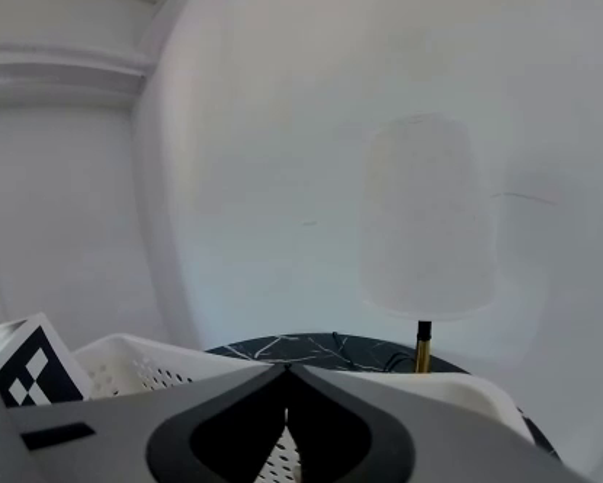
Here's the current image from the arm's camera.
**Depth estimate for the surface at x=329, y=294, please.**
Roughly 544 mm from the viewpoint.

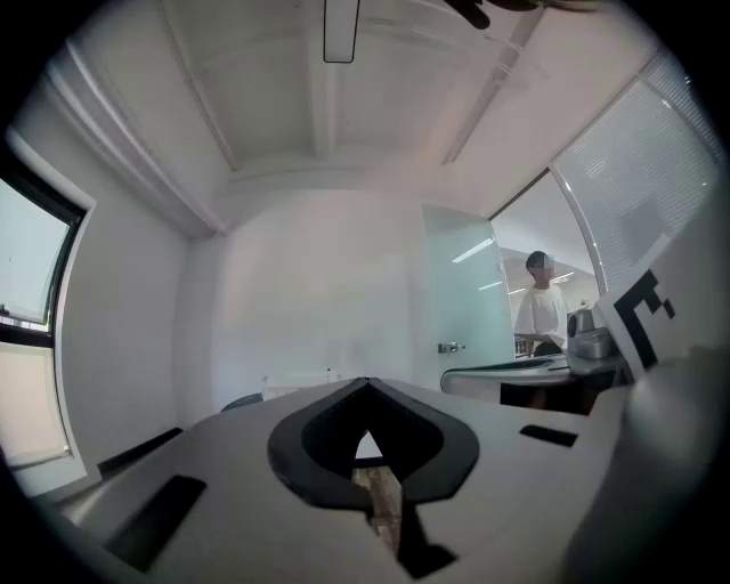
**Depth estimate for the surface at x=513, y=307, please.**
Roughly 1517 mm from the viewpoint.

